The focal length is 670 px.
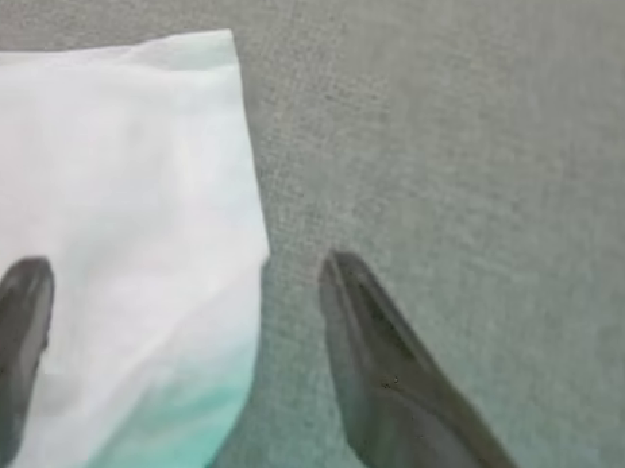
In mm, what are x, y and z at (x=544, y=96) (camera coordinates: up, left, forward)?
(38, -62, 197)

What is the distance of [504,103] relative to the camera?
19.2 centimetres

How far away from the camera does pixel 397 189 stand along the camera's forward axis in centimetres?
16.6

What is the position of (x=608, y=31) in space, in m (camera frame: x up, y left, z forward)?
(0.062, -0.089, 0.223)

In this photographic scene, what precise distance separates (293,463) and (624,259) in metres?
0.09

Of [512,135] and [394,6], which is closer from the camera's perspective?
[512,135]

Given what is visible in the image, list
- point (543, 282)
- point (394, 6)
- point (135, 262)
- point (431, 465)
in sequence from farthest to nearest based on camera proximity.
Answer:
point (394, 6) → point (543, 282) → point (135, 262) → point (431, 465)

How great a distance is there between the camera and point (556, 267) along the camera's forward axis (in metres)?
0.16

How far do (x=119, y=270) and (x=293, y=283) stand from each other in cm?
4.0

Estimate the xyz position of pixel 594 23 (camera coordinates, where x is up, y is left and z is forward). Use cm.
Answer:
(6.5, -8.6, 22.5)

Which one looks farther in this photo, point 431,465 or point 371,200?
point 371,200

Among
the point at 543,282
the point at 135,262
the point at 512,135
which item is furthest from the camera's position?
the point at 512,135

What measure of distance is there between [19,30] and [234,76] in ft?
0.22

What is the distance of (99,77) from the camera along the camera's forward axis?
15.4 cm

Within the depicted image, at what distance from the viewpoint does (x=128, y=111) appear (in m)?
0.15

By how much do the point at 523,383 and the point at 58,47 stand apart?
0.14 metres

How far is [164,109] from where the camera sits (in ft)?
0.49

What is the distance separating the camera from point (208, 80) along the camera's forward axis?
0.526 ft

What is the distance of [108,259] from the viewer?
124mm

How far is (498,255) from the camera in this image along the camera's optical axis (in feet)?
0.53

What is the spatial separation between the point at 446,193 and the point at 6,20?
129 millimetres

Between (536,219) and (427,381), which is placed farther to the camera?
(536,219)

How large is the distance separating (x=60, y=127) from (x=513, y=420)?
11.2 centimetres
